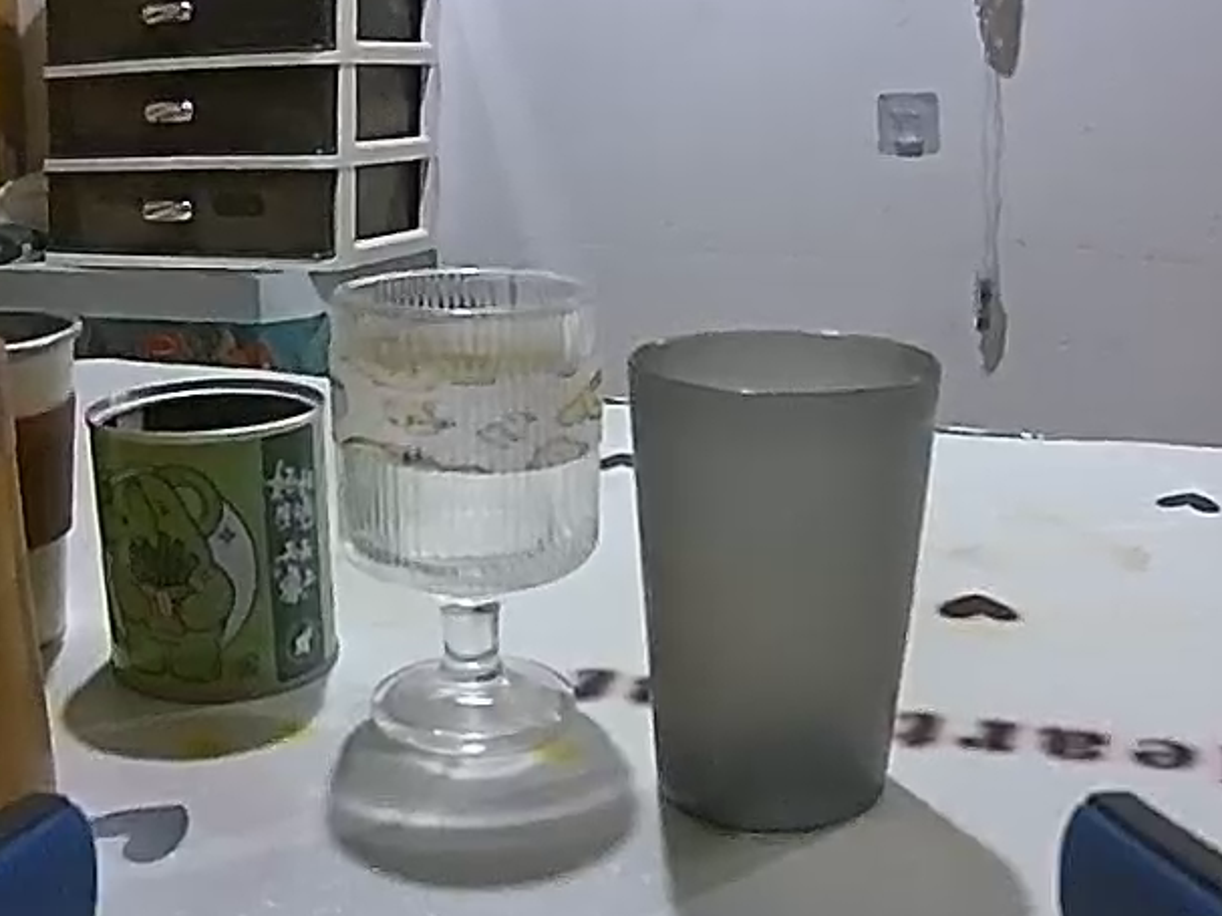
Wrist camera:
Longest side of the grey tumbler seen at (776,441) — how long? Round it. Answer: around 12 centimetres
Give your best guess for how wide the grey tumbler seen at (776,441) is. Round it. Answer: around 6 centimetres
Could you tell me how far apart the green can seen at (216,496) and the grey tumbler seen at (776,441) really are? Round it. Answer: around 17 centimetres
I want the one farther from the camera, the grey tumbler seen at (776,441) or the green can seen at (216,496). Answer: the green can
